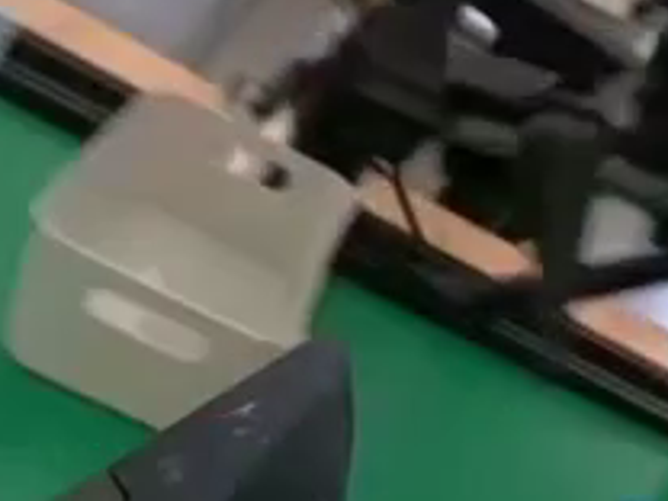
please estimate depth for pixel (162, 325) approximately 19.3 inches
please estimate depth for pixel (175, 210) approximately 26.1 inches
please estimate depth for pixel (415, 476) approximately 23.2 inches
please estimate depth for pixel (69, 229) approximately 22.1 inches
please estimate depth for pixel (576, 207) approximately 13.3 inches
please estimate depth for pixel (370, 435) approximately 23.6 inches
